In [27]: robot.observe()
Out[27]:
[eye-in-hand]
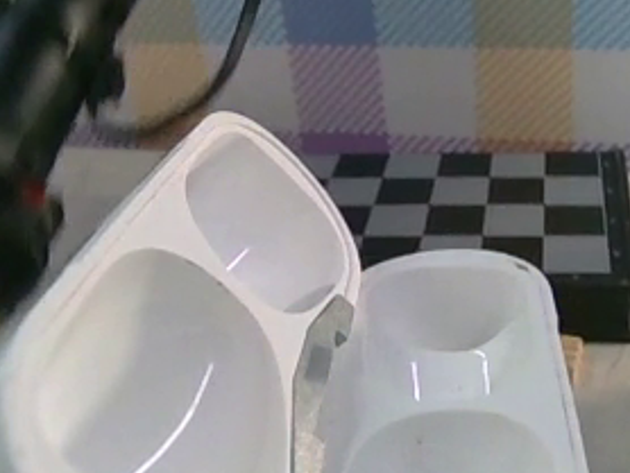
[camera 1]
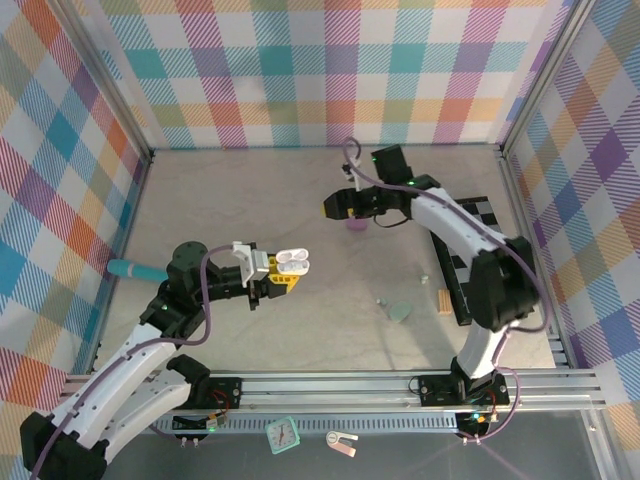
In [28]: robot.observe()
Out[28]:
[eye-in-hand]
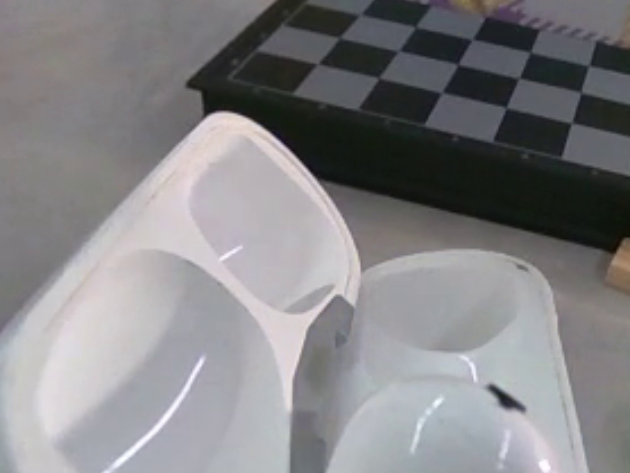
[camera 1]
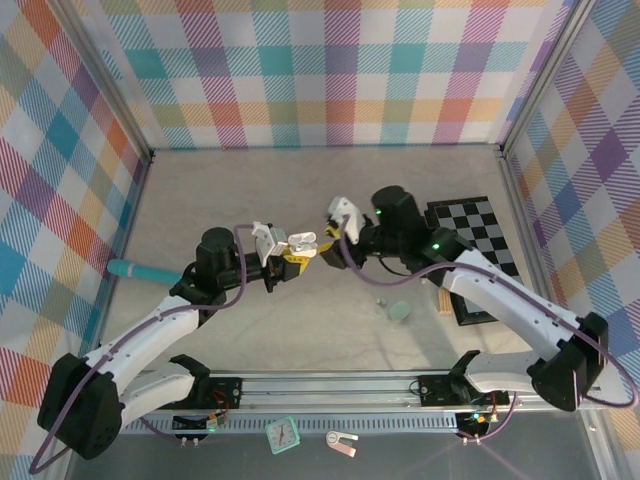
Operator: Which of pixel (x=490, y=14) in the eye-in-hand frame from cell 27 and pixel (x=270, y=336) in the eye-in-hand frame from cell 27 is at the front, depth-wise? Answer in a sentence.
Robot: Weighing pixel (x=490, y=14) in the eye-in-hand frame from cell 27 against pixel (x=270, y=336) in the eye-in-hand frame from cell 27 for camera distance, the nearer is pixel (x=270, y=336) in the eye-in-hand frame from cell 27.
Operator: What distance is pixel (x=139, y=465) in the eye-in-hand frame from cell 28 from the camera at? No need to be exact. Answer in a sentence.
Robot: Measured from the camera, pixel (x=139, y=465) in the eye-in-hand frame from cell 28 is 2 inches away.
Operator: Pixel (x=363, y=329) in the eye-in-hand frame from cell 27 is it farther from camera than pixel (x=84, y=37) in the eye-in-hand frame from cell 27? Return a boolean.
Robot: false
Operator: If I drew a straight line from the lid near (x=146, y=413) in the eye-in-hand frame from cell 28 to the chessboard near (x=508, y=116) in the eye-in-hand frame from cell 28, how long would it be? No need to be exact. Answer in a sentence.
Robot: In the real scene, the lid near (x=146, y=413) in the eye-in-hand frame from cell 28 and the chessboard near (x=508, y=116) in the eye-in-hand frame from cell 28 are separated by 19 inches, point to point.
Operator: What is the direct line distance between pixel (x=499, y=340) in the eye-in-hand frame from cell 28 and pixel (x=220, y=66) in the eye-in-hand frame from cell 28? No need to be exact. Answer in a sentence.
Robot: The distance of pixel (x=499, y=340) in the eye-in-hand frame from cell 28 from pixel (x=220, y=66) in the eye-in-hand frame from cell 28 is about 19 inches.
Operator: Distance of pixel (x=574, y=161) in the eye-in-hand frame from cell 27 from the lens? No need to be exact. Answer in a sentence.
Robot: Pixel (x=574, y=161) in the eye-in-hand frame from cell 27 lies at roughly 25 inches from the camera.
